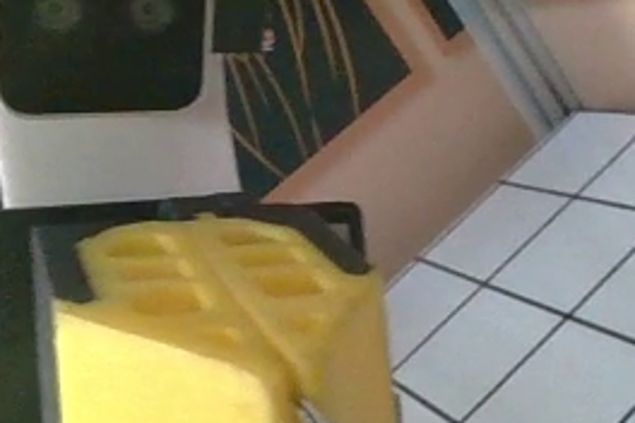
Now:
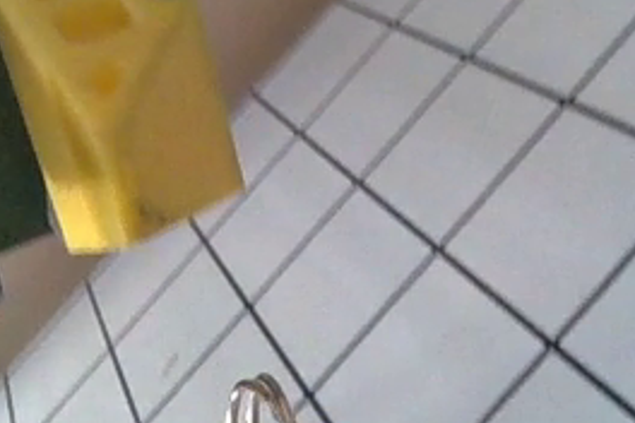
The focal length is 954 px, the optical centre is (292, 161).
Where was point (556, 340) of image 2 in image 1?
out of view
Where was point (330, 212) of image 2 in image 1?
out of view
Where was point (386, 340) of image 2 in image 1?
out of view
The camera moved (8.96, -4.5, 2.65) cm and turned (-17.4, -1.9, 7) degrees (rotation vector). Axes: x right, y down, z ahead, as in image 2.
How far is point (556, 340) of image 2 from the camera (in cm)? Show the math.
In image 1: out of view, so can't triangulate
Depth: about 40.2 cm
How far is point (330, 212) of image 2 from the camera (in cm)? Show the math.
In image 1: out of view, so can't triangulate
Depth: about 57.9 cm
